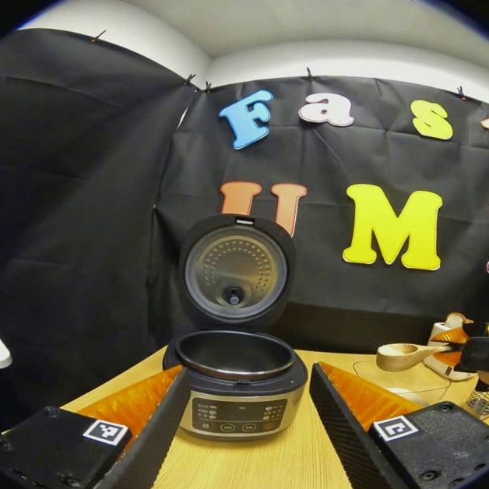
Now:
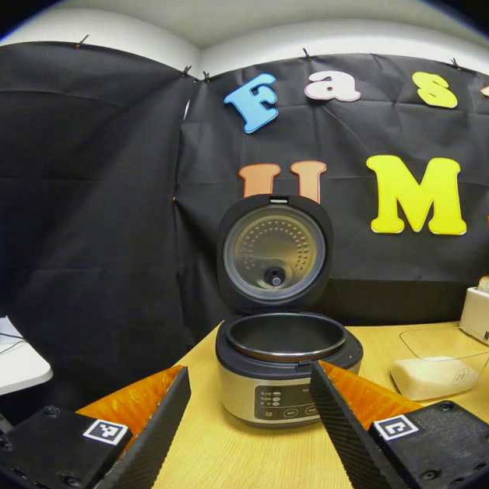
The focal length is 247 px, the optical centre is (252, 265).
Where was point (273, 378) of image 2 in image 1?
[214, 393]
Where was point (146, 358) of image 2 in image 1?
[107, 360]
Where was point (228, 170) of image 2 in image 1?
[210, 185]
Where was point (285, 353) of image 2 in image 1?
[230, 371]
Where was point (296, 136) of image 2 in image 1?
[282, 157]
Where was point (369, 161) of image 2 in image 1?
[350, 189]
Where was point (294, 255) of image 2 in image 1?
[255, 277]
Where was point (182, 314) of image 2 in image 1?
[147, 321]
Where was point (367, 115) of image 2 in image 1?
[357, 142]
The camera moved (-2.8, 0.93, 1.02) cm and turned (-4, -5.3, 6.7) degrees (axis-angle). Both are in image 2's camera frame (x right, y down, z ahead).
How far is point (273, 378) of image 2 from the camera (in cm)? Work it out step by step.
In image 1: (214, 393)
Lens distortion: too large to triangulate
Depth by eye ≈ 24.7 cm
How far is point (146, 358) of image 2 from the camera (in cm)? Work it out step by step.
In image 1: (107, 360)
Lens distortion: too large to triangulate
Depth by eye ≈ 81.9 cm
